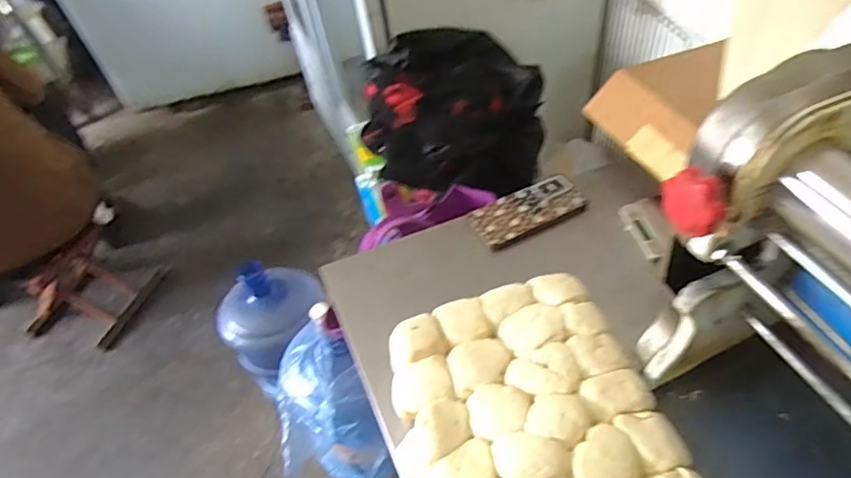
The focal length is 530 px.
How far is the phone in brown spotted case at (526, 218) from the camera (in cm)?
77.9
